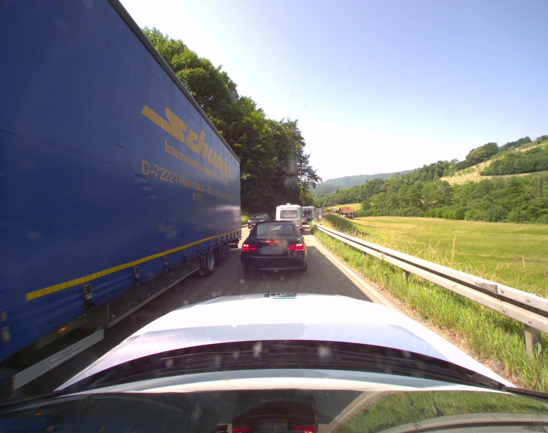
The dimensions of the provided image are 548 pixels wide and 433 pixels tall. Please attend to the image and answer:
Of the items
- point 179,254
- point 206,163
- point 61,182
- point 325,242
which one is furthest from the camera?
point 325,242

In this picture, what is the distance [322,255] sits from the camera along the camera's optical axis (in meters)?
7.48

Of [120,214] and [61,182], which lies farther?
[120,214]

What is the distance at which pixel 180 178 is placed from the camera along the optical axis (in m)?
3.71

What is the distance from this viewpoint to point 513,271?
2096 centimetres

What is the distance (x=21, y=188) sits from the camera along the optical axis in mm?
1842

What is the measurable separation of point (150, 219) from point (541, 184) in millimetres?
110363

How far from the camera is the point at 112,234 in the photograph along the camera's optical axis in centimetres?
221

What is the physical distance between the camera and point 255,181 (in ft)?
113

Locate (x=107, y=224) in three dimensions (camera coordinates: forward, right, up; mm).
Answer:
(2144, -1780, -93)

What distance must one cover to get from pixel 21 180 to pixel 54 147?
43 centimetres

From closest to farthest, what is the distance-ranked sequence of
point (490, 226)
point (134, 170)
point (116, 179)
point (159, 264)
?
1. point (116, 179)
2. point (134, 170)
3. point (159, 264)
4. point (490, 226)

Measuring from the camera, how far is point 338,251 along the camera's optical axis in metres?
7.43

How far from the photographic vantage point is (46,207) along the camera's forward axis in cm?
185

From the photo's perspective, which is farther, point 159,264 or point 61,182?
point 159,264

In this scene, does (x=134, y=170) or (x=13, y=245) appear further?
(x=134, y=170)

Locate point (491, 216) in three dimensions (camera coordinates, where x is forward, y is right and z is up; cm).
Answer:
(7192, 7495, -34)

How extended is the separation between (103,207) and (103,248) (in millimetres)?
406

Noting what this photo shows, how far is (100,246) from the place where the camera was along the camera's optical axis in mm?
2061

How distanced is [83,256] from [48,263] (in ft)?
0.85

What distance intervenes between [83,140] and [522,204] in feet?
364

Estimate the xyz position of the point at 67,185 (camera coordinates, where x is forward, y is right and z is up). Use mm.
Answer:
(1776, -1820, 251)

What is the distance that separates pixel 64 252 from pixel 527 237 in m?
60.5
